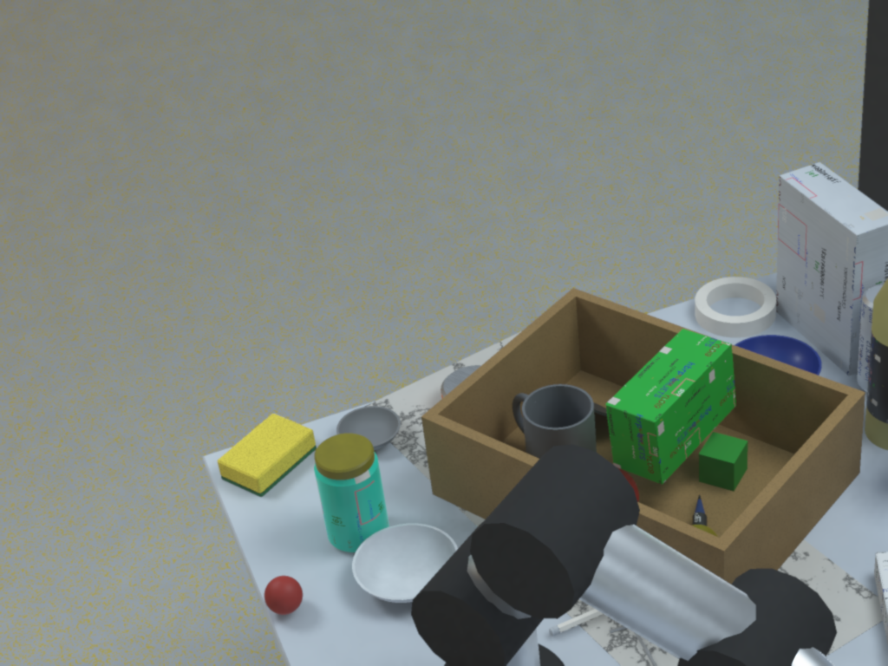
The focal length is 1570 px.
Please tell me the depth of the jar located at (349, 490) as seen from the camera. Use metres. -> 1.7 meters
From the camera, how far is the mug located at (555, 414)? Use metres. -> 1.9 meters
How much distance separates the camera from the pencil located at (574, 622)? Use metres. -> 1.7 meters
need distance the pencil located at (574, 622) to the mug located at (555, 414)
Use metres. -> 0.3 meters
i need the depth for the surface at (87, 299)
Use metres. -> 3.5 meters
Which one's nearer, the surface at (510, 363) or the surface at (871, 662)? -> the surface at (871, 662)
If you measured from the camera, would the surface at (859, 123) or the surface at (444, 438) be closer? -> the surface at (444, 438)
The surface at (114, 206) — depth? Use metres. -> 3.8 meters
